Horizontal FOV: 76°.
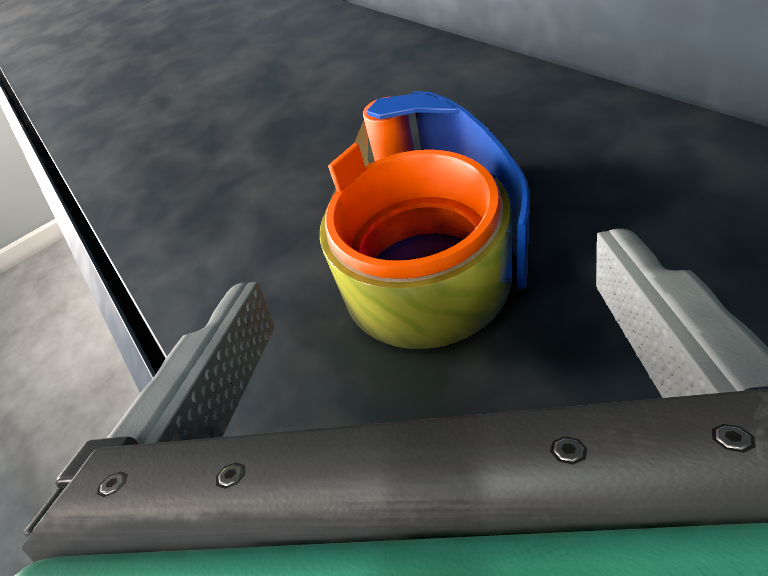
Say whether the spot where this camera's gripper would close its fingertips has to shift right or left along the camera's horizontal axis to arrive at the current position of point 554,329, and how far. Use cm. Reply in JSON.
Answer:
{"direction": "right", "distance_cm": 6.5}

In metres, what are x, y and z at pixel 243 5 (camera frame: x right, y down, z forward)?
(-0.170, -0.341, 0.590)

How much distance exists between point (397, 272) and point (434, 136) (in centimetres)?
12.8

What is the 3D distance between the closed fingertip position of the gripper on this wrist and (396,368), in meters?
0.073

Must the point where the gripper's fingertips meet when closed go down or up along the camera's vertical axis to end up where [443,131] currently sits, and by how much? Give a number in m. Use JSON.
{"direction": "up", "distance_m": 0.087}

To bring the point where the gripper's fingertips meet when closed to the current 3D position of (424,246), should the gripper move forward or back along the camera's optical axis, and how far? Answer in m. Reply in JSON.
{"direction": "forward", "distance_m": 0.104}

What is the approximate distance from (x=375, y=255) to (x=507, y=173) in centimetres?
8.4

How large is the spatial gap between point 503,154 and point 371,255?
3.42 inches

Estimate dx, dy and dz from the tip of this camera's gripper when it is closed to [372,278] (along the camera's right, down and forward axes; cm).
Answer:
(-1.8, -0.2, 3.5)

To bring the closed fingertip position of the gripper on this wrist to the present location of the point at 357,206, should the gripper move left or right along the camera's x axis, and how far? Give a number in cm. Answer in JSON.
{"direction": "left", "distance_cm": 2.6}

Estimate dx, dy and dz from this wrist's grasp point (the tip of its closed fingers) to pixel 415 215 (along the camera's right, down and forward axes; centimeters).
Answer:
(0.4, -3.8, 10.0)

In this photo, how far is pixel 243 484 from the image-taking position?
0.242ft

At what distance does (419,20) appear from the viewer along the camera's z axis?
46.1 centimetres

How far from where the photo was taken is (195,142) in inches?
15.71

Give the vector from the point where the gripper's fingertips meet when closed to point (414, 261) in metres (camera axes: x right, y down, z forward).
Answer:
(-0.001, -0.009, 0.027)

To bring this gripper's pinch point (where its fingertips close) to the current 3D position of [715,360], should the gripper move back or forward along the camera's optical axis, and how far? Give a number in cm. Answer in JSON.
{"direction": "back", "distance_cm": 7.1}

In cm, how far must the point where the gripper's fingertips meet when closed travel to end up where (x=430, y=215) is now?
10.6

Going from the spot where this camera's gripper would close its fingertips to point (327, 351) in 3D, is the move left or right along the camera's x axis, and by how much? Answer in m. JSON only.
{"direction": "left", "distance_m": 0.041}

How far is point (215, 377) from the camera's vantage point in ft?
0.437

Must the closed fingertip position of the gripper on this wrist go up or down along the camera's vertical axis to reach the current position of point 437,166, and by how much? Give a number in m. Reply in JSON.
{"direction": "up", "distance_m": 0.057}
